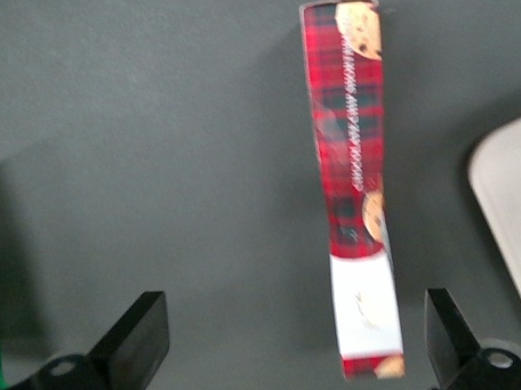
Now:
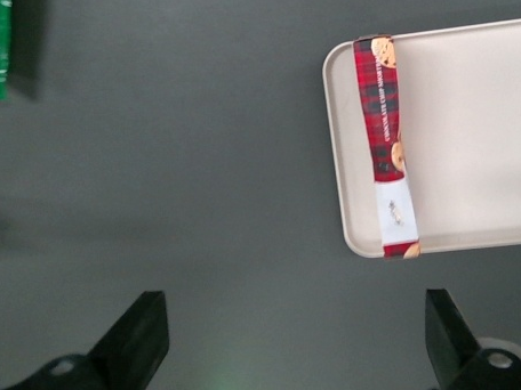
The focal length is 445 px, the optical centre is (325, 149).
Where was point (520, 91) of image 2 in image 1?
out of view
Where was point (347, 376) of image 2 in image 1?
out of view
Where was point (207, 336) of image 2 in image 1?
out of view
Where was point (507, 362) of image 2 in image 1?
on the gripper
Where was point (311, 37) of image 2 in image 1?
[430, 135]
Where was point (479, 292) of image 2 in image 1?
out of view
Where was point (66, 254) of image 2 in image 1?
out of view
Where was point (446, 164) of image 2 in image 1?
out of view
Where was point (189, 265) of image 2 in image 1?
out of view
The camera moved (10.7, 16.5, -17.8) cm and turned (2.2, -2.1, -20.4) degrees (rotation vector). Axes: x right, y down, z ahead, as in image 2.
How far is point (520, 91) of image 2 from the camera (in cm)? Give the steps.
Match in image 1: out of view, so can't triangulate
Depth ~ 50.8 cm
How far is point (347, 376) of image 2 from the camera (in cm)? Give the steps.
Match in image 1: out of view, so can't triangulate
Depth ~ 60.2 cm
